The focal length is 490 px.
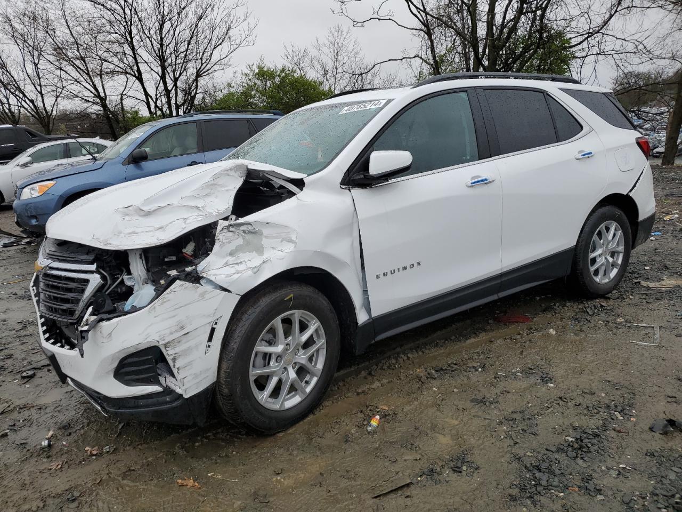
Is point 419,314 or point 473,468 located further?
point 419,314

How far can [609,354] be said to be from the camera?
346cm

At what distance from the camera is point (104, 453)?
2.71m

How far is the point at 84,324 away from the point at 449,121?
2569mm

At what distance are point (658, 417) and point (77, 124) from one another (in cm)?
2989

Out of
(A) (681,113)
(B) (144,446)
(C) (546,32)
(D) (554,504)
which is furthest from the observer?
(A) (681,113)

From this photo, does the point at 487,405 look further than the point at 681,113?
No

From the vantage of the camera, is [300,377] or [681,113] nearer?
[300,377]

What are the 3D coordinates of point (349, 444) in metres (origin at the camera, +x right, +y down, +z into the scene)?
(0.04, 1.02, 2.66)

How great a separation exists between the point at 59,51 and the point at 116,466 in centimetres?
2076

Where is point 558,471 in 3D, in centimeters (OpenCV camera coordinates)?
(104, 102, 234)

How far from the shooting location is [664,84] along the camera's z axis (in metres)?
15.9

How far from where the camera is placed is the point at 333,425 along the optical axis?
283 centimetres

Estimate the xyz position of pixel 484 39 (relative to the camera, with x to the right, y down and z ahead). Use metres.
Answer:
(3.84, -5.81, 13.16)

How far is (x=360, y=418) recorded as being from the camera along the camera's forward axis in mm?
2883

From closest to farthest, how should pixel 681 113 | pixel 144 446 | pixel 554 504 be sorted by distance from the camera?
pixel 554 504 → pixel 144 446 → pixel 681 113

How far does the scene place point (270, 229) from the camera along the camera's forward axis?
258 centimetres

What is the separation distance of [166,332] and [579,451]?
2121 millimetres

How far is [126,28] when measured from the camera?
17.5 m

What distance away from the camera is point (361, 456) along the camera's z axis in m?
2.55

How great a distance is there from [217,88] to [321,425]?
2038cm

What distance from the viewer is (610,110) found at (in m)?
4.39

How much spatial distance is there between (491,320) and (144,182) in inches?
116
